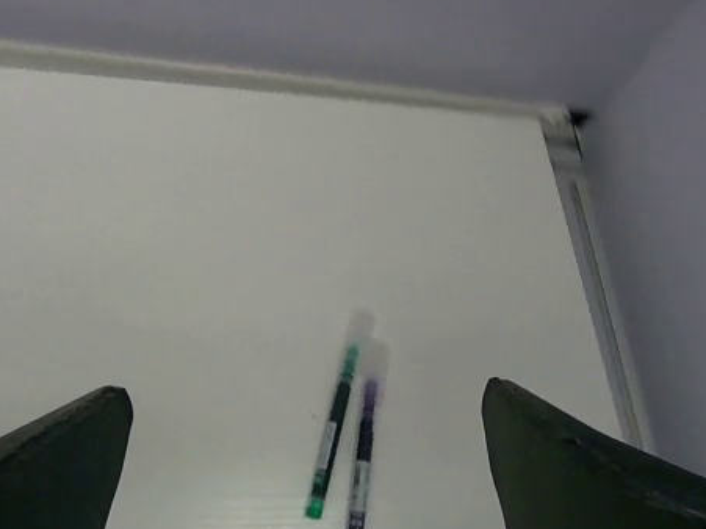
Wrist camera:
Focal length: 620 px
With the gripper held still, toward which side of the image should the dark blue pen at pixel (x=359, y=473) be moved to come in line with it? left
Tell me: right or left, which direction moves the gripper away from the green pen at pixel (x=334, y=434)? left
